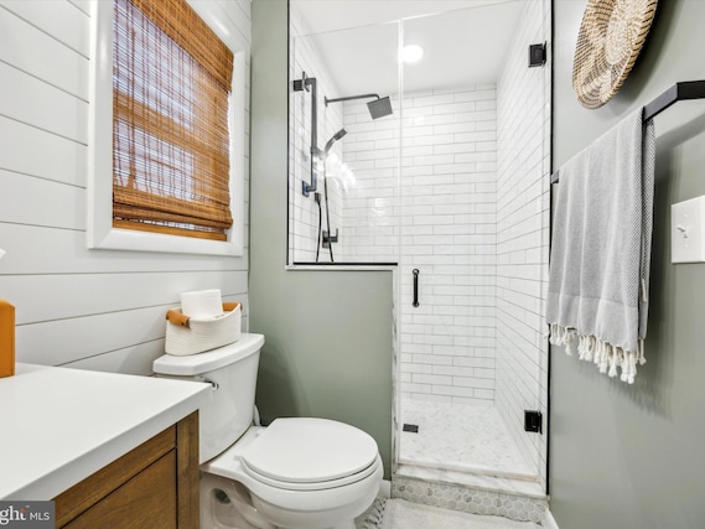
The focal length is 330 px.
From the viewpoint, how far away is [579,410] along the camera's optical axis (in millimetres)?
1182

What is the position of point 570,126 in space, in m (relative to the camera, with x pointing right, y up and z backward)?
(0.86, 0.54, -1.27)

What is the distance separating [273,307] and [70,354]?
894mm

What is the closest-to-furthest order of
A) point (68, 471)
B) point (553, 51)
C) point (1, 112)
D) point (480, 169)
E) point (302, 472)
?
point (68, 471) → point (1, 112) → point (302, 472) → point (553, 51) → point (480, 169)

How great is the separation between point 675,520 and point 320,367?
132 centimetres

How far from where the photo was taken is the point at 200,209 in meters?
1.47

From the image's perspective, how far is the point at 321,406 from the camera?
1.69 m

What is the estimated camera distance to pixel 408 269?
244 cm

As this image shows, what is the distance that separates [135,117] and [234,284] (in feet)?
2.70

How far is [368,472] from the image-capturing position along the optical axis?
44.5 inches

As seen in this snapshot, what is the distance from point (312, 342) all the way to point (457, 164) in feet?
5.40

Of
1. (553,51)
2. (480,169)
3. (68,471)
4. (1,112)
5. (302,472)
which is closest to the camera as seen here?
(68,471)

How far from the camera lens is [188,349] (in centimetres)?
121

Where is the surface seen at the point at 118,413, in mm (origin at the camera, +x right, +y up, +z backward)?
(-361, -231, -532)

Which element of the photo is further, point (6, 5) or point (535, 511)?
point (535, 511)

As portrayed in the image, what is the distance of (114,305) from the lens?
1.10 meters

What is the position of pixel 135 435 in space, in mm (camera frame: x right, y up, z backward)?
(-308, -244, -489)

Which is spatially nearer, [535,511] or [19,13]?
[19,13]

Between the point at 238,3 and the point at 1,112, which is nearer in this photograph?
the point at 1,112

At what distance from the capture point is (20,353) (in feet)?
2.80

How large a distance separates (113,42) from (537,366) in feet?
6.91

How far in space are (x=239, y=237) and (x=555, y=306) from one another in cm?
143

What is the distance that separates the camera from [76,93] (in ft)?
3.25
